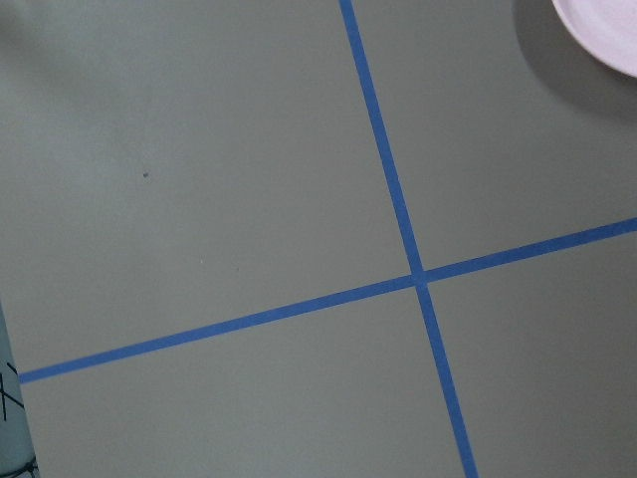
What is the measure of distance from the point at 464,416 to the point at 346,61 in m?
0.32

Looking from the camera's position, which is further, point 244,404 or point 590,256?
point 244,404

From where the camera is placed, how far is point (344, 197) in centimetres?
40.4

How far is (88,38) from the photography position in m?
0.45

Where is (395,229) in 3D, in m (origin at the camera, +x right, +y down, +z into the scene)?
(0.066, -0.010, 0.396)

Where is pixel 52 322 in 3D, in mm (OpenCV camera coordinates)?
(-263, 80, 456)

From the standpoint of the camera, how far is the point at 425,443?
0.39 meters

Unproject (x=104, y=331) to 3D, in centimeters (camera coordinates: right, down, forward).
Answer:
(-20.7, 8.7, 44.5)

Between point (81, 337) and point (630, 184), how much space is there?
504mm

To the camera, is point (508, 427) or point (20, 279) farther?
point (20, 279)

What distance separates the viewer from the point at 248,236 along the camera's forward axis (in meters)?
0.42

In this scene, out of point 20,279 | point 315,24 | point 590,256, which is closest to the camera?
point 590,256

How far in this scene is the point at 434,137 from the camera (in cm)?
39.0

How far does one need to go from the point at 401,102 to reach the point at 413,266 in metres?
0.14

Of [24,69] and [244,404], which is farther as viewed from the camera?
[24,69]

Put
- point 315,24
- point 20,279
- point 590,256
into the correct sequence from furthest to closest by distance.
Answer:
1. point 20,279
2. point 315,24
3. point 590,256

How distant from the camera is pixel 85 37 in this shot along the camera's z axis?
45.0 cm

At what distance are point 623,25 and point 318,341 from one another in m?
0.35

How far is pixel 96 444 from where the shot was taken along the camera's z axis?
446 mm

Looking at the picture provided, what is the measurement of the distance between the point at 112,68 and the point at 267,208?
0.21 meters

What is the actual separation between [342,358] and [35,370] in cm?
30.9

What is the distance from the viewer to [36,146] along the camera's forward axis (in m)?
0.46

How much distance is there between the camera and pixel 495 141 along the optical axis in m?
0.38
